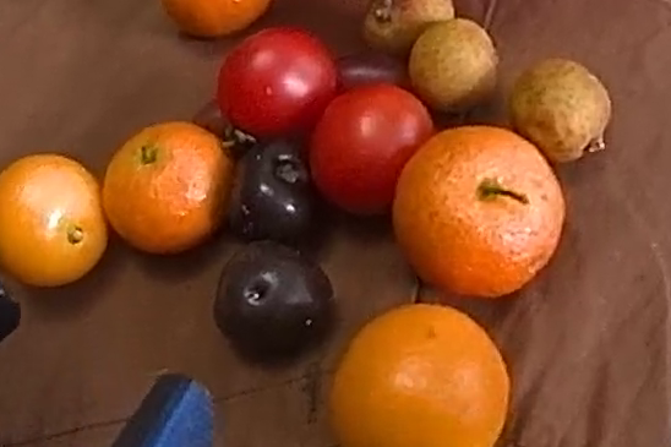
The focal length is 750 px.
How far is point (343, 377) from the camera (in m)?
0.143
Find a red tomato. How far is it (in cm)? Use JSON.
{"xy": [371, 131], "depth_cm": 18.1}
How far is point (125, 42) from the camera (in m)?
0.268
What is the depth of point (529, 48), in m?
0.226
